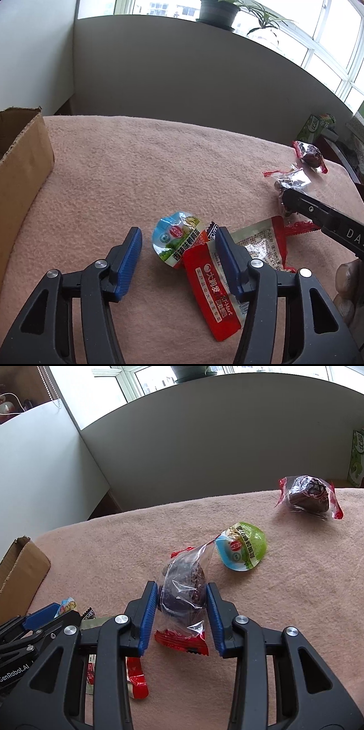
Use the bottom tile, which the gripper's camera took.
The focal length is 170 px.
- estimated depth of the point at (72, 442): 48 centimetres
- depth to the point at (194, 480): 64 centimetres
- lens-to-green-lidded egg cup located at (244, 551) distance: 13 centimetres
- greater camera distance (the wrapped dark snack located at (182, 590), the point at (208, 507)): the point at (208, 507)
